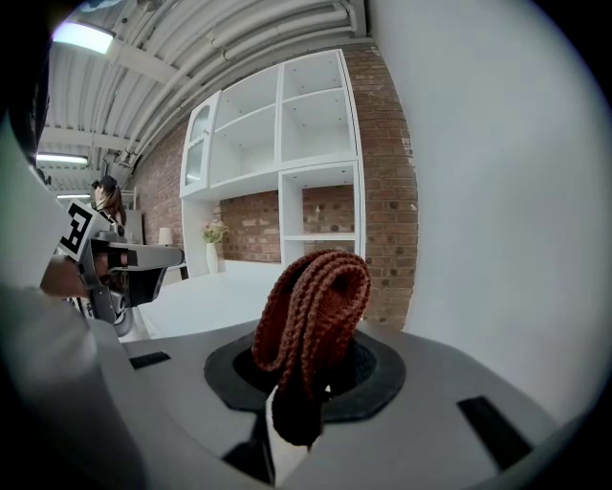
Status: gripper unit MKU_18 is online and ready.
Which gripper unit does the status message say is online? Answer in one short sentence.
The gripper unit that is online is MKU_18.
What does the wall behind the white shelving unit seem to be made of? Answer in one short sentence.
It seems to be made of reddish-brown bricks.
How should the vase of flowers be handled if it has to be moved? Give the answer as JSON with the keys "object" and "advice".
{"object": "vase of flowers", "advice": "Grip the vase gently around its body, keep it upright and avoid crushing the flowers."}
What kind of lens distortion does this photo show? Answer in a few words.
Wide-angle fisheye distortion
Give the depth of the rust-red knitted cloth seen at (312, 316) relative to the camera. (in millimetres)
57 mm
